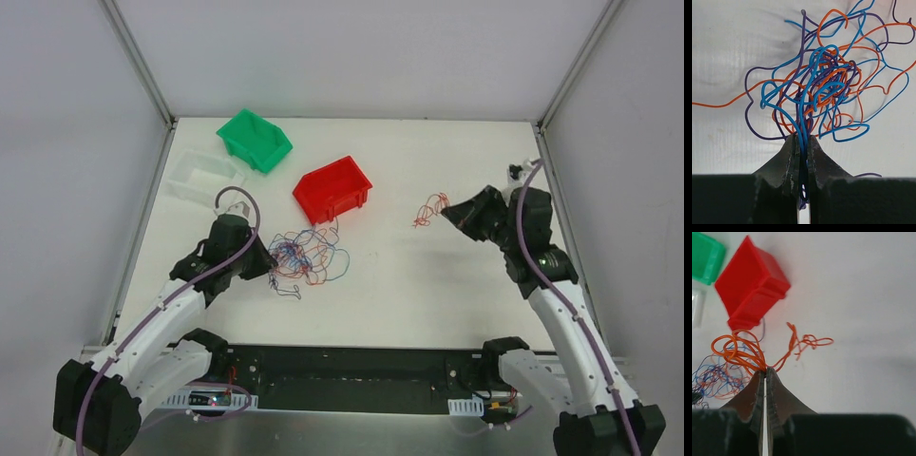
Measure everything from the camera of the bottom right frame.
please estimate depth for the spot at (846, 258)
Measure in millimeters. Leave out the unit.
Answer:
354
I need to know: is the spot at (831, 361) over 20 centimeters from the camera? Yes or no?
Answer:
yes
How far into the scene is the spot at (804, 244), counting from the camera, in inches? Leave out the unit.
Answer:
15.8
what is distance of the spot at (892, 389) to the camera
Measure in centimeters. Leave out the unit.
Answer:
30.5
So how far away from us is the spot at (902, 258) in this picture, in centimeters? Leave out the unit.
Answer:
30.9
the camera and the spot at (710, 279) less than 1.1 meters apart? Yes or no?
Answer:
yes
